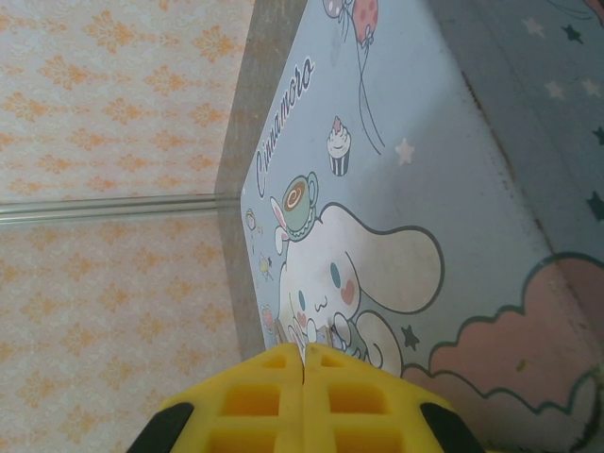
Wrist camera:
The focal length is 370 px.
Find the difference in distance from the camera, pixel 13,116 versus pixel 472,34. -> 45.4 centimetres more distance.
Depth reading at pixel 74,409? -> The camera is 63.4 centimetres from pixel 74,409.
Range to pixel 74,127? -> It's roughly 57.1 centimetres from the lens.
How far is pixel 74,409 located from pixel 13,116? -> That's roughly 48.8 centimetres.
